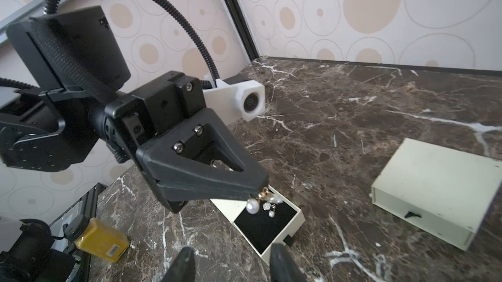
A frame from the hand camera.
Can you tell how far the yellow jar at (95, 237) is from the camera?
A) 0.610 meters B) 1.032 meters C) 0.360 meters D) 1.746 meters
C)
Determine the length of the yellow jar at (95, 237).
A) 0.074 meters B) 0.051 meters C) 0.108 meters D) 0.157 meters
C)
